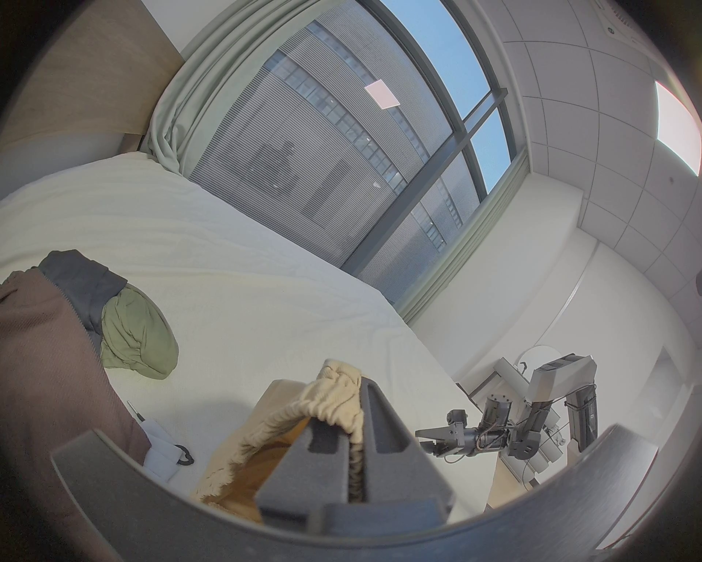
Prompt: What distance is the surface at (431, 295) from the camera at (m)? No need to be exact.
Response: approximately 1.95 metres

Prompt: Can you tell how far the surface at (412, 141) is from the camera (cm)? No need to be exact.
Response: approximately 122 centimetres

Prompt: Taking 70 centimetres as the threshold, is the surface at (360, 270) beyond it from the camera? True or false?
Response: true

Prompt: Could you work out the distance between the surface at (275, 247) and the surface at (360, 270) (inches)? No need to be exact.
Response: approximately 32 inches

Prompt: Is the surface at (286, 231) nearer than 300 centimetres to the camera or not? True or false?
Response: true

